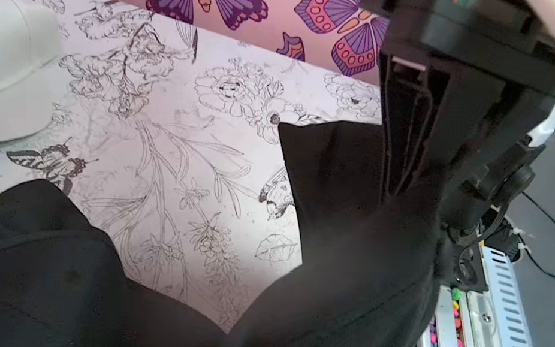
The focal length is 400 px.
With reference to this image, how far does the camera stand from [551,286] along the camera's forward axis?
1.542 feet

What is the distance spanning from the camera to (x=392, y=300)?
0.515ft

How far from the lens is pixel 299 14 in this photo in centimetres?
69.7

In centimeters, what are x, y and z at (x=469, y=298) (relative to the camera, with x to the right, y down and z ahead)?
(21.6, 13.2, 43.6)

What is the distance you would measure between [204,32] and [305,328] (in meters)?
0.618

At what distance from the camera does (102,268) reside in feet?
0.908

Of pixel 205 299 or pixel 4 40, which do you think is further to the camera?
pixel 4 40

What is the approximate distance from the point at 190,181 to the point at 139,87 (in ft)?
0.562

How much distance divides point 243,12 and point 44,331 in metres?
0.599

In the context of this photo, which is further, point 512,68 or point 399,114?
point 399,114

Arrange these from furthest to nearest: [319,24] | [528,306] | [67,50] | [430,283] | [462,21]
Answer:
[319,24], [67,50], [528,306], [430,283], [462,21]

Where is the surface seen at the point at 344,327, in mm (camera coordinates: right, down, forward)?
(27, 58, 156)

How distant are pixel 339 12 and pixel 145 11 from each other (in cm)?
31.9

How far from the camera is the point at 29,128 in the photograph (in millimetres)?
465

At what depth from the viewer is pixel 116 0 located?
70.1 cm

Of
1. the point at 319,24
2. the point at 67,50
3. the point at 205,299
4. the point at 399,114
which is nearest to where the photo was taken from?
the point at 399,114

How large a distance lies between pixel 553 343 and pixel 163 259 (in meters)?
0.425

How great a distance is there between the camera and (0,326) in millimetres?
223

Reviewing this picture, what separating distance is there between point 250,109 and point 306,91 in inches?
4.36

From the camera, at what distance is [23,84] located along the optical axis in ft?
1.637

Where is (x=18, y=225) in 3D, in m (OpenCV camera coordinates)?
(-0.172, 0.034, 0.275)

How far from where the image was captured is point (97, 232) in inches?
11.51

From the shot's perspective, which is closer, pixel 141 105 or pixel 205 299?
pixel 205 299
